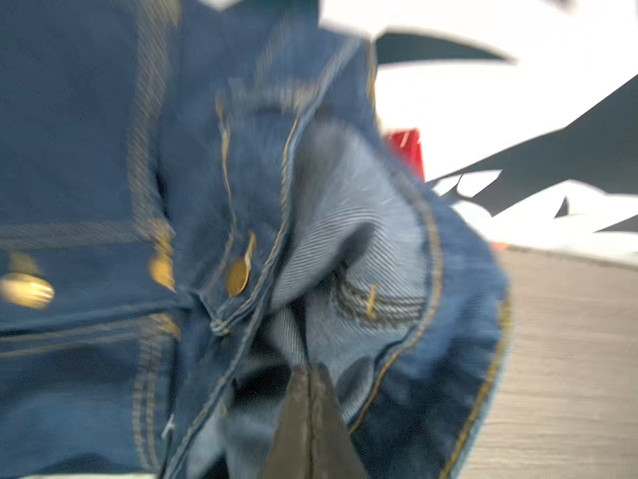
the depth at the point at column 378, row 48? 17.2 cm
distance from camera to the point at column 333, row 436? 6.5 cm
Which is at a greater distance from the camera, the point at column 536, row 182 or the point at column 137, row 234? the point at column 536, row 182
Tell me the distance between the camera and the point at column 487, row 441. 25.3 cm
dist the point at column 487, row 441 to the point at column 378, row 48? 31.6 cm
